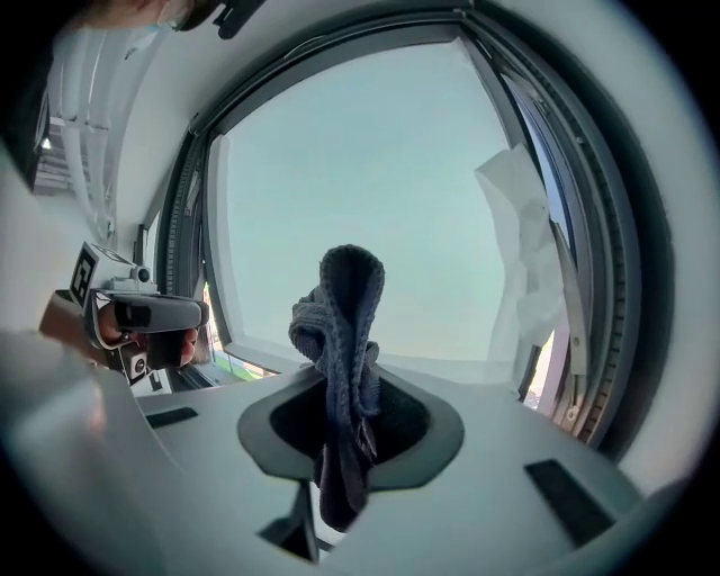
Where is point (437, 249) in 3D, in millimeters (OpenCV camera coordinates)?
(128, -54, 257)

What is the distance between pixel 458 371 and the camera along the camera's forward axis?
27.0 cm

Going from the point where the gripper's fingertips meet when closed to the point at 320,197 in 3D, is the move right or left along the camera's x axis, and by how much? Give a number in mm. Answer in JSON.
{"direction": "left", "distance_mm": 69}

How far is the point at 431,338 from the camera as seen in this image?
0.280 m

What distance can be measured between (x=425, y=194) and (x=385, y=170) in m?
0.083

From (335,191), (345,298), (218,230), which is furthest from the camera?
(218,230)

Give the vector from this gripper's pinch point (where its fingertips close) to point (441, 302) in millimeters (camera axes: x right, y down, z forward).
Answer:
(146, -20, 159)

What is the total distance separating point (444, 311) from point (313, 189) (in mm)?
342

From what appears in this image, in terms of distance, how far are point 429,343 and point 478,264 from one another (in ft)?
0.522

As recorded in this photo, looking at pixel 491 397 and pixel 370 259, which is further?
pixel 491 397

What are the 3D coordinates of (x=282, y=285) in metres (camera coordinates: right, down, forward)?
(-0.175, 0.006, 0.377)

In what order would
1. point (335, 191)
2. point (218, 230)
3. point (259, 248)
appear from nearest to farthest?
point (335, 191)
point (259, 248)
point (218, 230)

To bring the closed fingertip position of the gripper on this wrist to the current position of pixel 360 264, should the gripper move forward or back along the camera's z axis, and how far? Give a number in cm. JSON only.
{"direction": "back", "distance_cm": 2.0}

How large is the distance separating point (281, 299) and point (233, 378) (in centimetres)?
27.2

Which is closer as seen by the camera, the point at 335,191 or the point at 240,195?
the point at 335,191

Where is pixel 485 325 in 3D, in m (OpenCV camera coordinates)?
(0.216, 0.073, 0.244)

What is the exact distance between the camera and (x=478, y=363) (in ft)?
0.837

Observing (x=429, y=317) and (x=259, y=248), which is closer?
(x=429, y=317)

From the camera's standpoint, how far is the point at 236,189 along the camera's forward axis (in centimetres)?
39.8

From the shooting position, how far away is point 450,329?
10.49 inches

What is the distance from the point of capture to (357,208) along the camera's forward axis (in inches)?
11.55

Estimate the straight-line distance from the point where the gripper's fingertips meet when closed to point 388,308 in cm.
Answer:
20.3

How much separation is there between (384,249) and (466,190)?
0.552ft

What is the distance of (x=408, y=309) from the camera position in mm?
287

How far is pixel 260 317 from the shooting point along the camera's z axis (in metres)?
0.424

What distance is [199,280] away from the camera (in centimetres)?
41.6

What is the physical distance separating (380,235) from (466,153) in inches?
8.16
